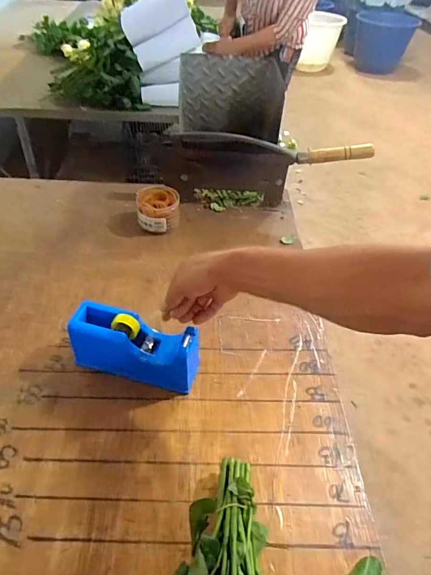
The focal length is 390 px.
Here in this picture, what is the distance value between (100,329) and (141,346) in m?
0.066

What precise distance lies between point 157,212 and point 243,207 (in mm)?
231

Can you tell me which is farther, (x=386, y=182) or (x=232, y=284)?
(x=386, y=182)

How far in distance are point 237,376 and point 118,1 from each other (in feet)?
6.394

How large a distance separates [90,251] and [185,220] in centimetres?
22.7

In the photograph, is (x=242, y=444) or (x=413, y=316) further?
(x=242, y=444)

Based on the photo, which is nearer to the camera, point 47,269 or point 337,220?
point 47,269

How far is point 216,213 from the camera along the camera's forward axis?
952mm

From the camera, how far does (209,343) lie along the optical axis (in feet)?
2.238

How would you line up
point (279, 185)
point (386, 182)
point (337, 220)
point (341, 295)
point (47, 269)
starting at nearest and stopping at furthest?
point (341, 295) → point (47, 269) → point (279, 185) → point (337, 220) → point (386, 182)

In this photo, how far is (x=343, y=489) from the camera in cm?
52.6

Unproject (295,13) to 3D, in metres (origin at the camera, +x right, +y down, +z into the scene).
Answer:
(0.316, -1.080, 1.561)

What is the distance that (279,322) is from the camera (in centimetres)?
73.4

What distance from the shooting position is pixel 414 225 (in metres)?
2.112

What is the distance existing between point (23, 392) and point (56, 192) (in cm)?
54.2

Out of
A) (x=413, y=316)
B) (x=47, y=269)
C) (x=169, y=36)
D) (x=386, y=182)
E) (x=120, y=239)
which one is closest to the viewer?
(x=413, y=316)

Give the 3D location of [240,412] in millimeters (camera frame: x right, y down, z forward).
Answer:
(37, 191, 600)

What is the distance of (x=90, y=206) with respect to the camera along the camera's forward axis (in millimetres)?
938

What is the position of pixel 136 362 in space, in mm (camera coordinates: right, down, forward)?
(-122, 114, 597)

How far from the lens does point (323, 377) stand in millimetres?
649

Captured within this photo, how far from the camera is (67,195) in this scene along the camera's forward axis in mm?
951

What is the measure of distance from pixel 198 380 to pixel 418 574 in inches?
35.78

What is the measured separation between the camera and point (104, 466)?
52.8 cm
